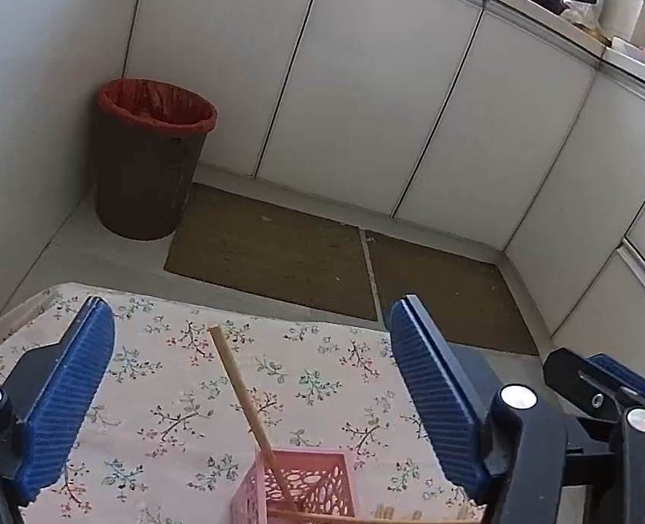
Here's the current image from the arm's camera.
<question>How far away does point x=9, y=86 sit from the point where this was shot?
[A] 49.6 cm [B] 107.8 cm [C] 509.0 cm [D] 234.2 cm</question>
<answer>[A] 49.6 cm</answer>
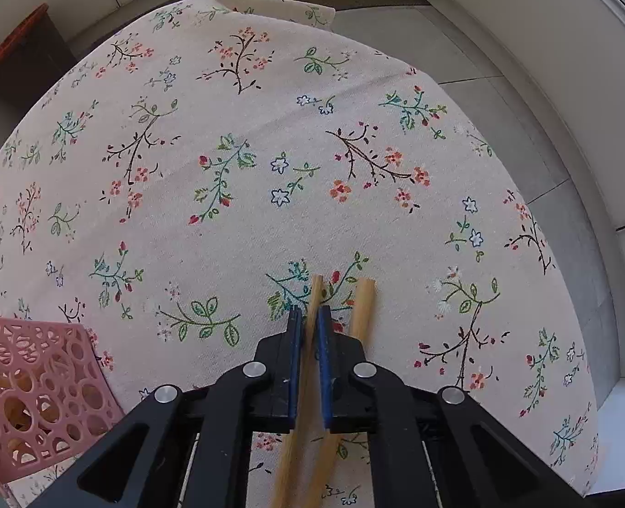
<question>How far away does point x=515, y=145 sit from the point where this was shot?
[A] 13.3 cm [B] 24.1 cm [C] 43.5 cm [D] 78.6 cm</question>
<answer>[C] 43.5 cm</answer>
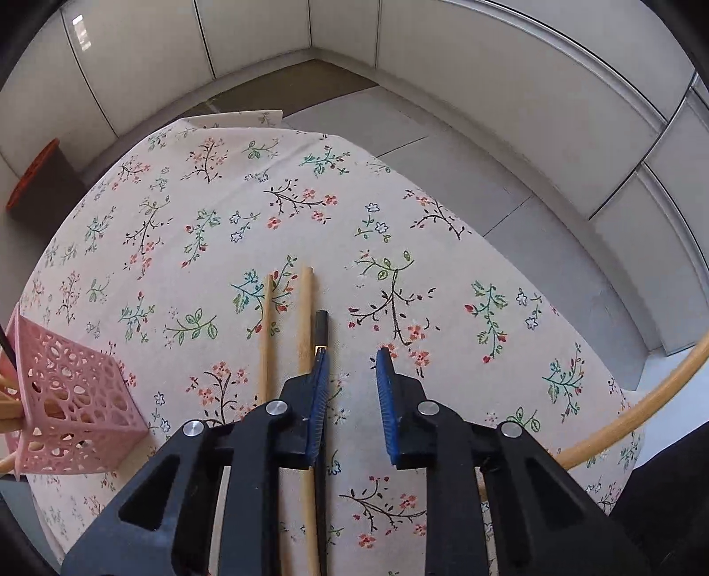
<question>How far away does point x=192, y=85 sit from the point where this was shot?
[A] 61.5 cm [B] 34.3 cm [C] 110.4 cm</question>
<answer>[A] 61.5 cm</answer>
